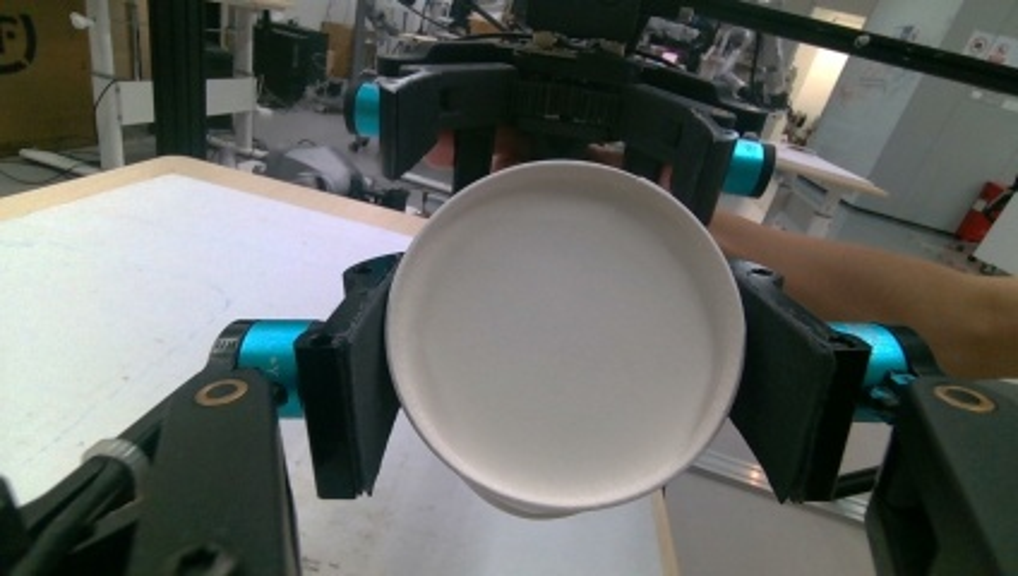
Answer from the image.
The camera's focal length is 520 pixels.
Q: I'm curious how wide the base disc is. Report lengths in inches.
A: Looks like 2.1 inches.
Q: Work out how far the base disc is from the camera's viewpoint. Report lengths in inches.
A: It's roughly 3.3 inches from the lens.
